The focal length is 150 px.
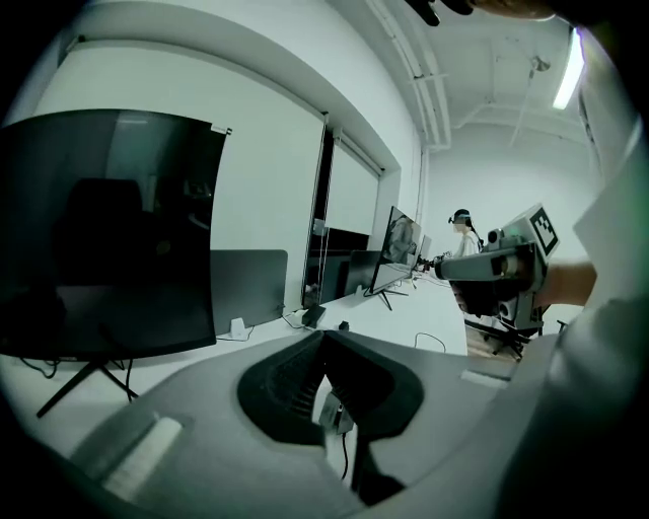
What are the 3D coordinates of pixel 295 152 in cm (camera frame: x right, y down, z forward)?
(-13.3, -48.2, 62.0)

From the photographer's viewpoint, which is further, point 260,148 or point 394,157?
point 394,157

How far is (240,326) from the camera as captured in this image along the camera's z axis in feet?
1.283

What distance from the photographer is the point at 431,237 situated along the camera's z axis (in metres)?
2.167

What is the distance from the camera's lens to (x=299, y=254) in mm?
770

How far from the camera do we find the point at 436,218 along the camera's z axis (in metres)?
2.102

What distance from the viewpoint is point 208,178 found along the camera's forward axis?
0.168 metres

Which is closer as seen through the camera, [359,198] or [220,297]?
[220,297]

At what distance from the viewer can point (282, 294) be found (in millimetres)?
481

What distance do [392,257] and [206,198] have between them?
708mm

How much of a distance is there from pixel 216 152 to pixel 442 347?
0.796 metres

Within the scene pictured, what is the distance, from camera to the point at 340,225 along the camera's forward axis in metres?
1.042

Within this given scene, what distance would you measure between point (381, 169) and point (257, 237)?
1.378m

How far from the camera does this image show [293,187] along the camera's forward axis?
0.659 metres

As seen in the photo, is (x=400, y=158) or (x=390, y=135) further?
(x=400, y=158)

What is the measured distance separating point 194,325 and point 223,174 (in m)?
0.484

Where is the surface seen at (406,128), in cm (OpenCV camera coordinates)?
(92.3, -145.6, 129.9)
